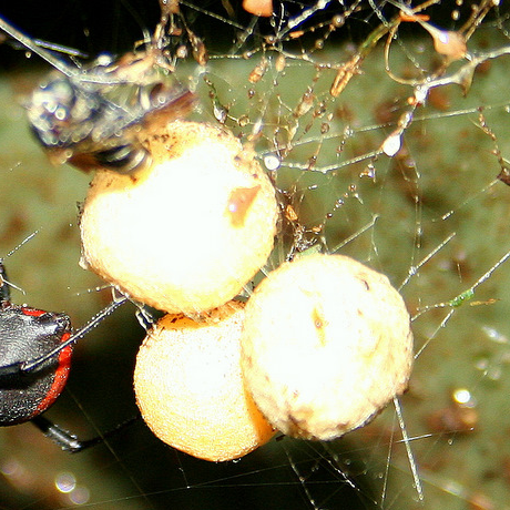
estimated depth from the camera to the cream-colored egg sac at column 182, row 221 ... 52 millimetres
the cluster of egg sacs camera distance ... 57 millimetres
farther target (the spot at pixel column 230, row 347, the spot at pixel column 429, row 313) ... the spot at pixel column 429, row 313
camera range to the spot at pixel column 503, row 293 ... 81 millimetres
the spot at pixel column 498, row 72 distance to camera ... 75 millimetres
